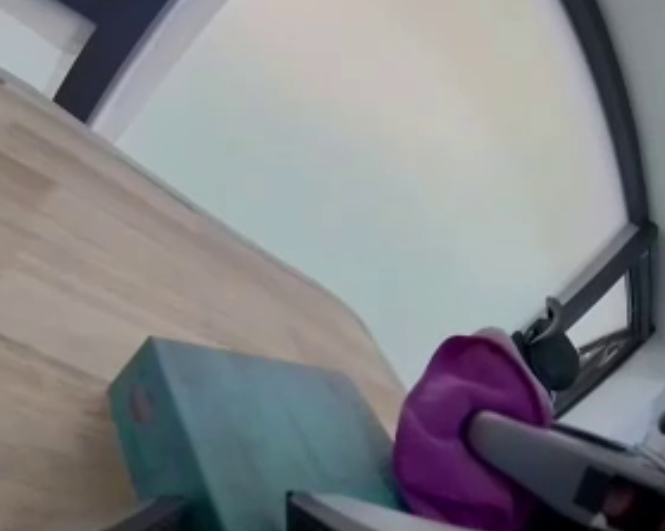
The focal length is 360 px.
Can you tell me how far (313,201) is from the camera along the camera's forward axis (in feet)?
2.946

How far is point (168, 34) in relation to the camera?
61.7 centimetres

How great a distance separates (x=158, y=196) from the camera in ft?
1.126

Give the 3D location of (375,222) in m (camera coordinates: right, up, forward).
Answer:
(0.114, 0.114, 0.991)

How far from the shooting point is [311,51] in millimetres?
736

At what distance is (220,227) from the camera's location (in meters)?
0.422

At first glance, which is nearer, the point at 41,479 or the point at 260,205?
the point at 41,479

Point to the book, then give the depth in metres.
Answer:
(265, 529), 0.091 metres

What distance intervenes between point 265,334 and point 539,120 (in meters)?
1.092

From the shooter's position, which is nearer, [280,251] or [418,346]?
[280,251]

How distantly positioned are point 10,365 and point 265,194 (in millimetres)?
783

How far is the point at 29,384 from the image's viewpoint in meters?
0.093

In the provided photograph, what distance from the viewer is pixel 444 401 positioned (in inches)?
7.28

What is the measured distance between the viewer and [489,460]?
0.164 meters

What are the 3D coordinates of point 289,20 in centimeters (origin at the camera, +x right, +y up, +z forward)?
(-6.2, 50.6, 69.1)

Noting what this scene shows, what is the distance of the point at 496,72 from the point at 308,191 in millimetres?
582

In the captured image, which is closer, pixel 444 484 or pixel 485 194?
pixel 444 484

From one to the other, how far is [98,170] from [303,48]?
1.970 ft
